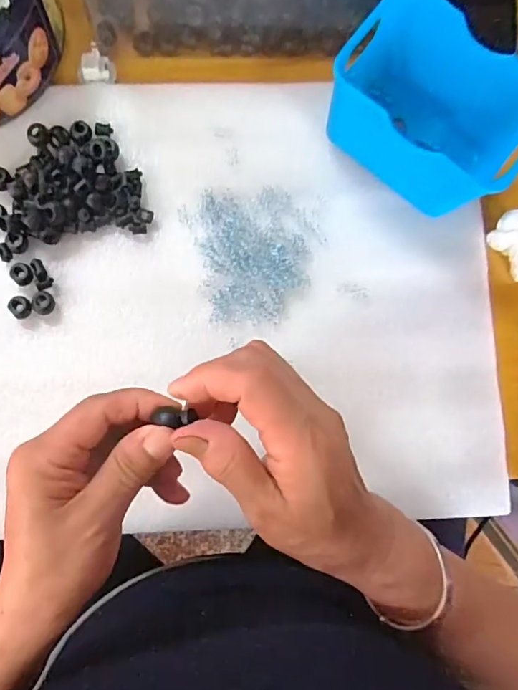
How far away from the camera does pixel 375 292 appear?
428 mm

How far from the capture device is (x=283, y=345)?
0.405 meters

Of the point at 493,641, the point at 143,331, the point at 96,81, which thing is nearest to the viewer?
the point at 493,641

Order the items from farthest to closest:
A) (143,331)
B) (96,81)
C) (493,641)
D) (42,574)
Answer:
(96,81)
(143,331)
(493,641)
(42,574)

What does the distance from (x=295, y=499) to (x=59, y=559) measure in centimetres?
10.9

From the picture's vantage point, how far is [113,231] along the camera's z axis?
0.401 meters

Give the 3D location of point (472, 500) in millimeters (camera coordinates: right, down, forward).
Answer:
(171, 129, 405)

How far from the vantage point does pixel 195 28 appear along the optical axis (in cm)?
43.9

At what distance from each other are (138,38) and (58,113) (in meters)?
0.100

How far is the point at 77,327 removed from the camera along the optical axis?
382mm

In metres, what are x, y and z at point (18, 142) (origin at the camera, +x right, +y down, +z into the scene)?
(-0.200, -0.165, 0.401)

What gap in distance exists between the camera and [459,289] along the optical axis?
17.24 inches

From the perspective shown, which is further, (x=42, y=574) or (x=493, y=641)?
(x=493, y=641)

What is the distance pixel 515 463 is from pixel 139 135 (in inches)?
16.55

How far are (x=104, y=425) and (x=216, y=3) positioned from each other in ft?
1.266

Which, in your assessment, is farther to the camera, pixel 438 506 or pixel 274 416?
pixel 438 506

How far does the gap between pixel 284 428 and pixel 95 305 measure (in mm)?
242

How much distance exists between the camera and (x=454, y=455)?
1.356 ft

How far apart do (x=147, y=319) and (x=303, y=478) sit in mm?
225

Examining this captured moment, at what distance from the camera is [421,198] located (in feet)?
1.382

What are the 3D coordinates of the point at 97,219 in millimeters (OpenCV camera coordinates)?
(-133, -100, 396)

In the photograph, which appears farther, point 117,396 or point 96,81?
point 96,81

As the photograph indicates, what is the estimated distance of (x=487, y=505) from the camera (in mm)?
405
